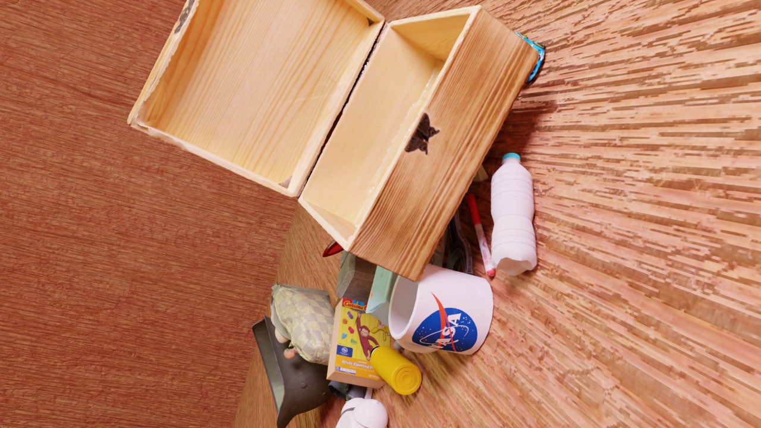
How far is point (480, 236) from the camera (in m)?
0.660
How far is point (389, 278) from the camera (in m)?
0.712
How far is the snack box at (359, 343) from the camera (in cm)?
89.3
